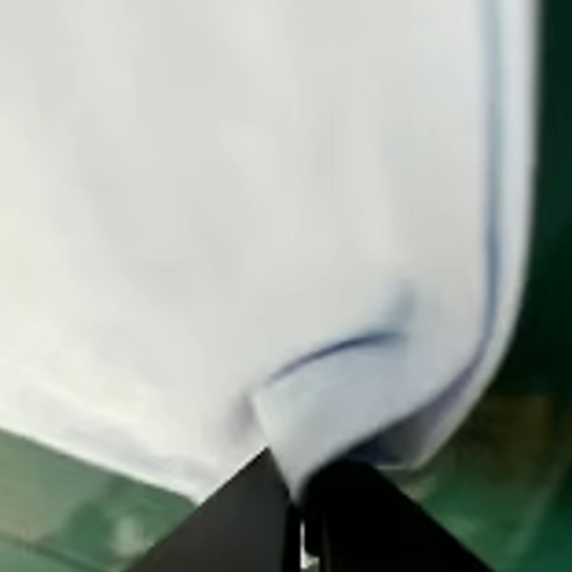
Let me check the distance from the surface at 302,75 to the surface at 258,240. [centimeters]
3.2 centimeters

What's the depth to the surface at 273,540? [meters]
Depth: 0.119 meters.

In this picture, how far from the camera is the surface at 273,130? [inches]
5.6 inches, roughly.

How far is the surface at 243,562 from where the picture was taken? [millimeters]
Roughly 108 millimeters from the viewpoint.

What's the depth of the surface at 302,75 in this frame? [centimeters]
The surface at 302,75 sits about 13.4 centimeters away.

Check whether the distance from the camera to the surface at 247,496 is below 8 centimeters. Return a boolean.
false

